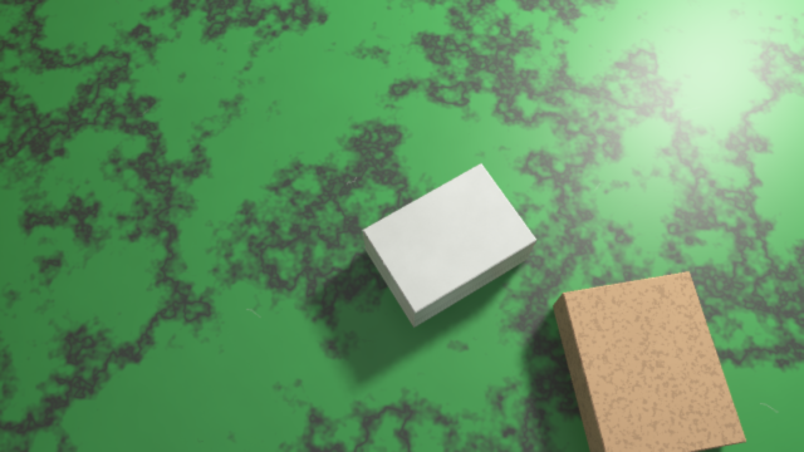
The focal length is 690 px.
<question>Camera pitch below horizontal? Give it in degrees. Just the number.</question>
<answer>69</answer>
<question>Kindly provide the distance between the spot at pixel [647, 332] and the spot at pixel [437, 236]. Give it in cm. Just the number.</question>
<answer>15.4</answer>
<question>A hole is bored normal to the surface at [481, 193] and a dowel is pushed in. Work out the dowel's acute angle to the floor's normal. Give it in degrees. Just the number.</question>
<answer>0</answer>
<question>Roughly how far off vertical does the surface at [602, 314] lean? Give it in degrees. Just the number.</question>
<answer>90</answer>
